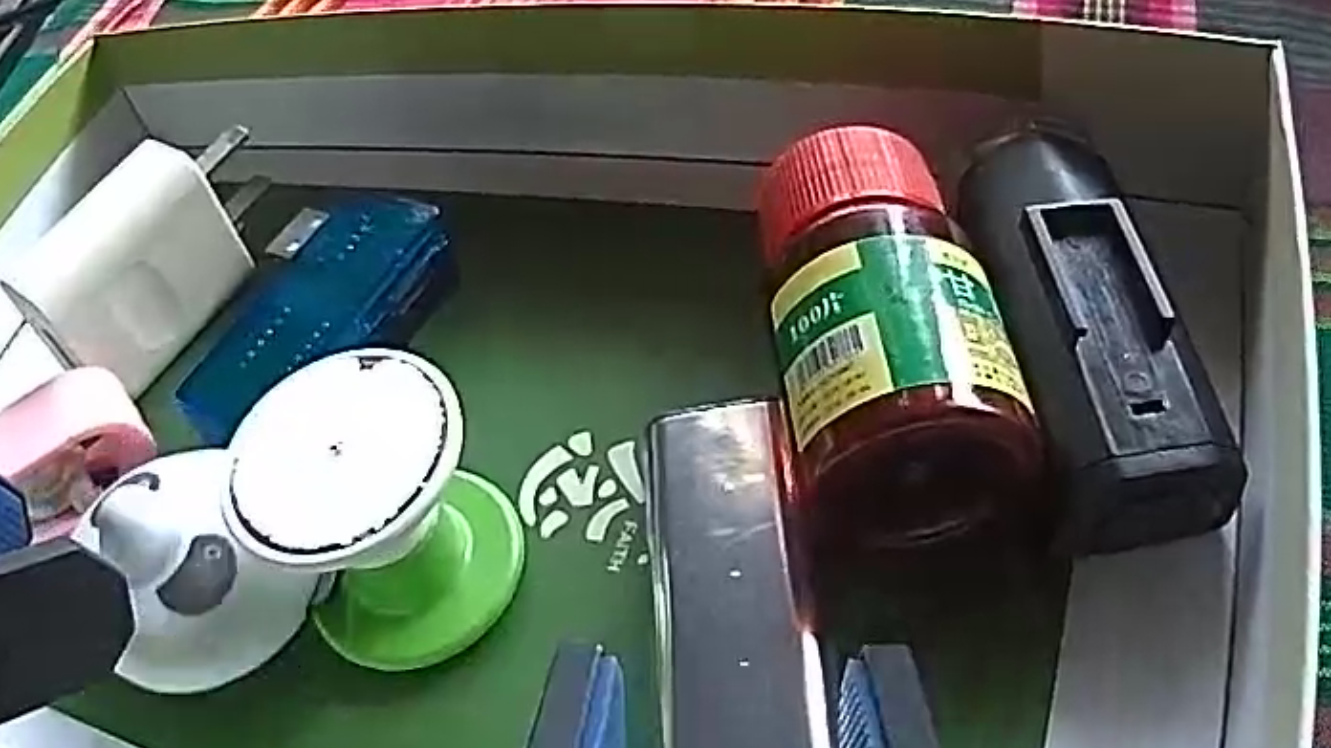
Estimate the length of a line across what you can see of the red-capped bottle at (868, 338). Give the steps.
True span: about 2.9 cm
Opposite edges: (777, 361), (996, 306)
Span in the image = sqrt((996 - 777)^2 + (361 - 306)^2) = 226 px
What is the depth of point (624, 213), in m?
0.21
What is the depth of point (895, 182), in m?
0.16
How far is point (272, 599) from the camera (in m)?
0.15
